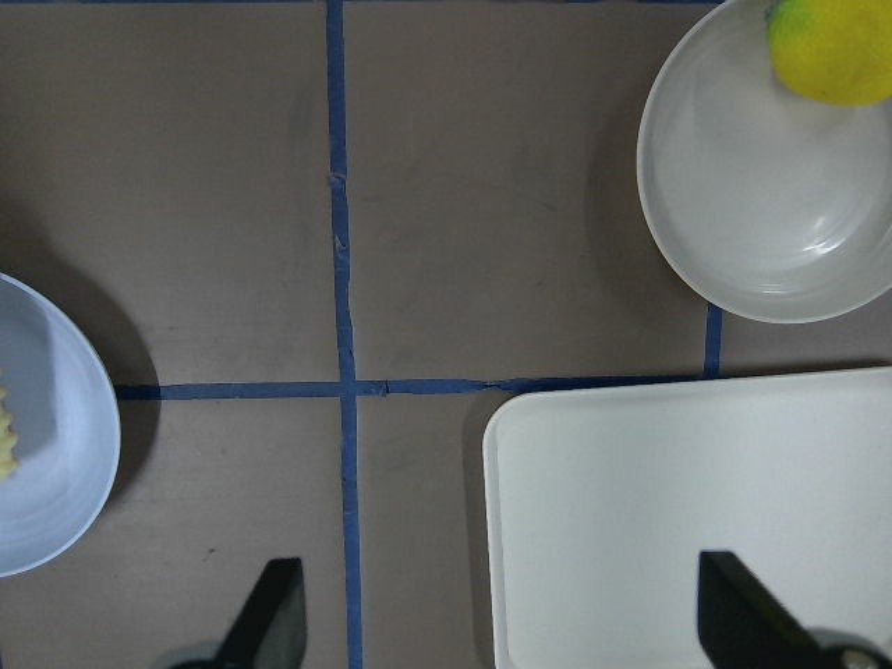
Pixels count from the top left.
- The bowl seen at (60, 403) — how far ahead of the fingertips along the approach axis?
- 0.248 m
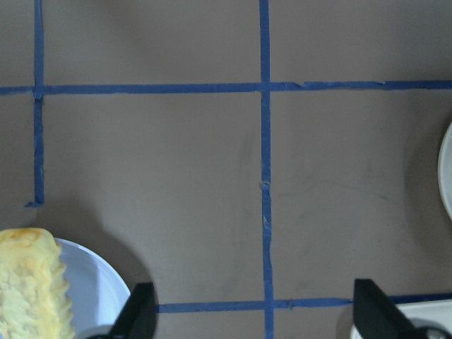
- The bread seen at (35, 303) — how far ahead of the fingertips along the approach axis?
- 0.127 m
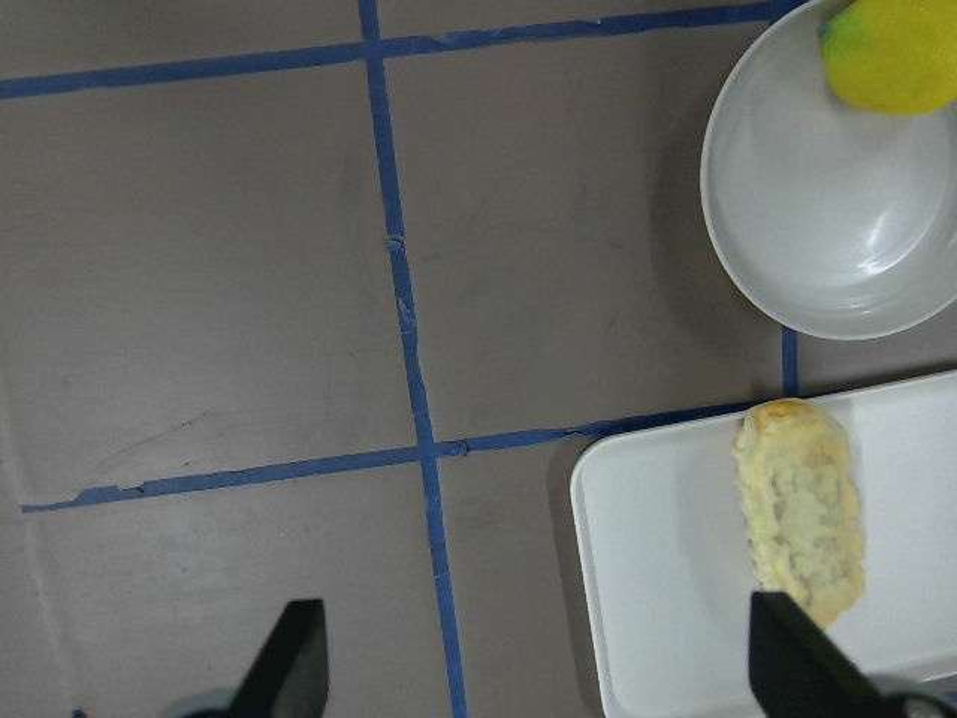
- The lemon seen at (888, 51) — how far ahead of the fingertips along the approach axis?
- 0.223 m
